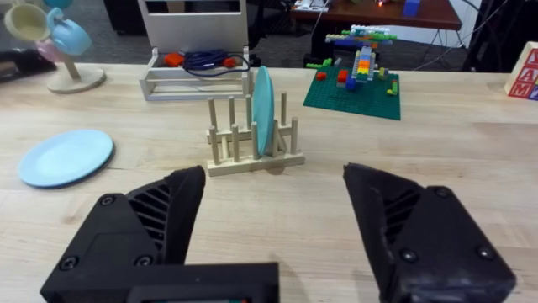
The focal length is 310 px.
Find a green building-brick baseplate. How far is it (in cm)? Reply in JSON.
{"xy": [366, 101], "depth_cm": 53.7}
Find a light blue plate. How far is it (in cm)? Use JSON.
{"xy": [73, 152], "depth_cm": 42.9}
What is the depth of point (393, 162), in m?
0.422
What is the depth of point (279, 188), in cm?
38.4
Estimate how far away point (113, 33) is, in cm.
325.9
